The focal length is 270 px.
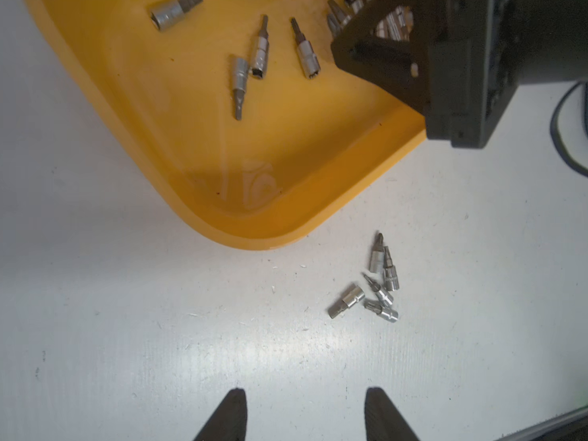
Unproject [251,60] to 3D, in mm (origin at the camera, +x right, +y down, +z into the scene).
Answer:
(-30, -104, 192)

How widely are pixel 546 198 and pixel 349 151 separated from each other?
0.977 feet

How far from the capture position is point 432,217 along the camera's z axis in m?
0.274

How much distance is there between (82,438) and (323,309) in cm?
18.8

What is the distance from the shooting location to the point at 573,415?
1.228 ft

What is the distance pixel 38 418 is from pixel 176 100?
0.207 metres

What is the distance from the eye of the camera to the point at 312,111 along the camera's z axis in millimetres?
216

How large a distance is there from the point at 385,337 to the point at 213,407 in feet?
0.532

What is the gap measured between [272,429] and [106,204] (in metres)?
0.205

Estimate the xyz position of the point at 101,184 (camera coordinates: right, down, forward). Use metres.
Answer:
(-0.121, -0.021, 0.163)

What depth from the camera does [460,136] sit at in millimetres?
128

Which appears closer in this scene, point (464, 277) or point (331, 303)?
point (331, 303)

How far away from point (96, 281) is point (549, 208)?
1.595ft

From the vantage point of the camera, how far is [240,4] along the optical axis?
192mm

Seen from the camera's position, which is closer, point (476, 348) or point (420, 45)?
point (420, 45)

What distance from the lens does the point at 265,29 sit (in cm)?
19.2

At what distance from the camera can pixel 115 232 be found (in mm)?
166

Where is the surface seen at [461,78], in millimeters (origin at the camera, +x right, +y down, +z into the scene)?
(66, -53, 112)

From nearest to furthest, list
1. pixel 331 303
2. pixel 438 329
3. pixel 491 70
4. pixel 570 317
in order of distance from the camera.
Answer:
pixel 491 70, pixel 331 303, pixel 438 329, pixel 570 317

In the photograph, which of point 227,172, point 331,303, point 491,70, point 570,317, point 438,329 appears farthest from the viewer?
point 570,317

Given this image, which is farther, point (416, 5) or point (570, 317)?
point (570, 317)

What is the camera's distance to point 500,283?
315mm

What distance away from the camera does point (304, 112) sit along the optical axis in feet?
0.700
